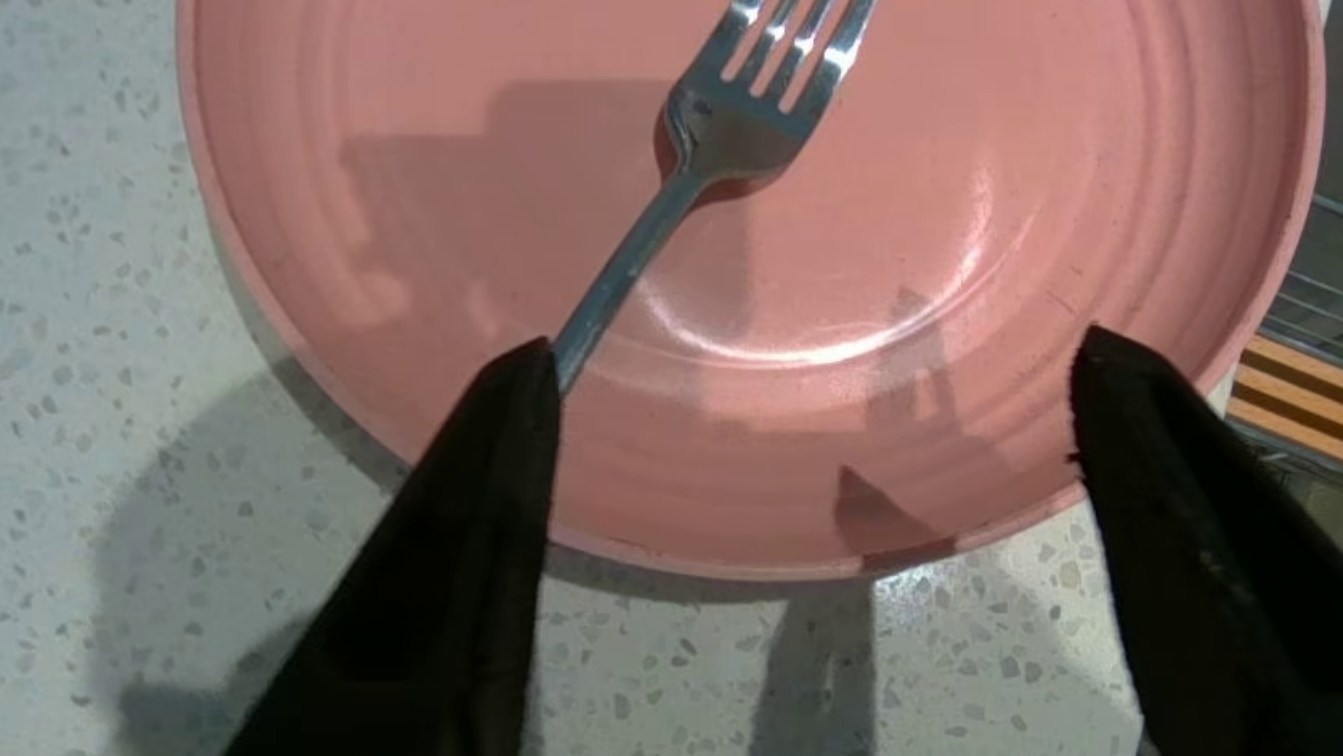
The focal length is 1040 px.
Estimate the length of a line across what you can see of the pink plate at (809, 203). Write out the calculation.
Real span ~ 18.6 cm
Edges: (207, 203), (1306, 203)
Span in pixels = 1306 - 207 = 1099 px
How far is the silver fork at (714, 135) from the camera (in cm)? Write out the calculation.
Real span ~ 2.5 cm
Edges: (665, 103), (772, 174)
Span in pixels = sqrt((772 - 665)**2 + (174 - 103)**2) = 128 px
Depth = focal length * real span / span in pixels = 1040 * 2.5 / 128 = 20.3 cm
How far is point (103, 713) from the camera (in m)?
0.18
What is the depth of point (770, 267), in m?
0.20
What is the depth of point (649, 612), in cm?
19.0
